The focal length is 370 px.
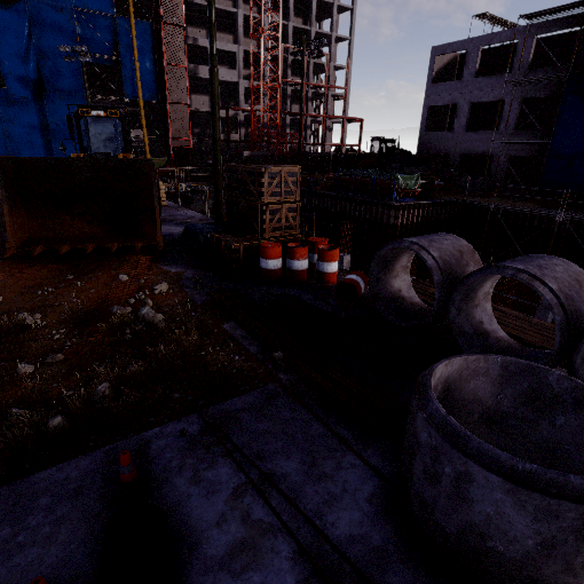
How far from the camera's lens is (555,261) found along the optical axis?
5554mm

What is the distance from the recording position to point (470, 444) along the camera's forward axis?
2682mm

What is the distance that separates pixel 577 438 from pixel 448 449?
162cm

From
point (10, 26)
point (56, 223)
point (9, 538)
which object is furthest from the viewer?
point (10, 26)

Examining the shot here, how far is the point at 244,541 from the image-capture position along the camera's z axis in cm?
318

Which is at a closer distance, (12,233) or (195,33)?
(12,233)

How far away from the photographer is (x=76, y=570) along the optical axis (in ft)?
9.46

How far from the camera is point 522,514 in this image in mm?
2493

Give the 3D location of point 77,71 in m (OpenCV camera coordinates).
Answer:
(-22.91, -23.48, 38.03)

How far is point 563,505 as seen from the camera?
7.78 ft

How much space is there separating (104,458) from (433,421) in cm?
338

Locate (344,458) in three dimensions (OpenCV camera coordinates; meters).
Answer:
(0.57, 1.83, 4.07)

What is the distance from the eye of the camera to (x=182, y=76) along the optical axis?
141ft

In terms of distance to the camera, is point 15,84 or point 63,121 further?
point 63,121

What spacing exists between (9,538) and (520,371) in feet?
16.1

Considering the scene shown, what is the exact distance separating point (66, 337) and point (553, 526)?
22.9ft

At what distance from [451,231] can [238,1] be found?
4257cm

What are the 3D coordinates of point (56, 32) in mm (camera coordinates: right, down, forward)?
(-23875, -26276, 36059)

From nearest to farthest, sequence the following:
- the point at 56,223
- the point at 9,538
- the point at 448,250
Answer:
the point at 9,538 < the point at 448,250 < the point at 56,223

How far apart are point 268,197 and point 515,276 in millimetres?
6202

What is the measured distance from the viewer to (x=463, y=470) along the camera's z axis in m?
2.69

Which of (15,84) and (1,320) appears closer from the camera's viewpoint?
(1,320)

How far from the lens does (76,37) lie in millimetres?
37073
